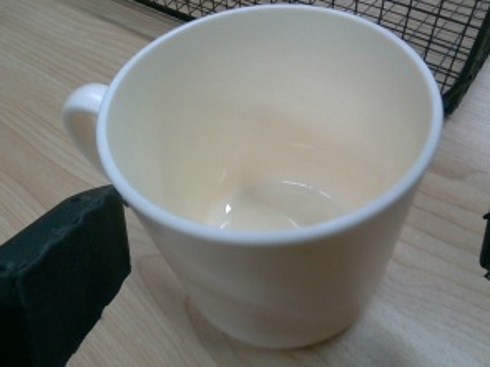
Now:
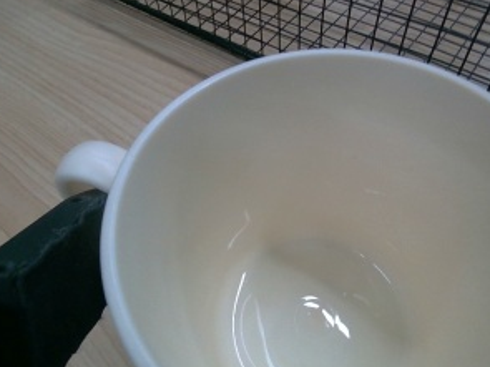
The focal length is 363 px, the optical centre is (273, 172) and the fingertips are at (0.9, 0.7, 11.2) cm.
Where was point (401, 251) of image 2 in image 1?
[348, 178]
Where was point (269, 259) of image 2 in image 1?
[247, 198]
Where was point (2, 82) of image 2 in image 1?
[16, 67]
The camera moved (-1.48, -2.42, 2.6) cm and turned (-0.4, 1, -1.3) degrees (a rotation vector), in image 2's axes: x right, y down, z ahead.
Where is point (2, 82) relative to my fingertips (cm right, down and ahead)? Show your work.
Match in image 1: (16, 67)
Lens distortion: small
With the camera's turn undone = (16, 67) rotated by (0.4, -1, 1.3) degrees = (8, 57)
Disparity in y = 57 - 82 = -25 px
Pixels from centre = 57 - 172 = -115 px
Depth = (focal length * move down - pixels from centre * move ahead) / disparity = (363 * (-2.42) - (-115) * 2.6) / (-25) = (-878.46 - (-299)) / (-25) = -579.46 / (-25) = 23.2 cm
Right of the camera ≈ -17.5 cm
Down from the camera ≈ -5.8 cm
From the fingertips = (right, down, depth) - fingertips = (-17.5, -5.8, 23.2) - (0.9, 0.7, 11.2) = (-18.4, -6.5, 12.0) cm
Between the fingers? no
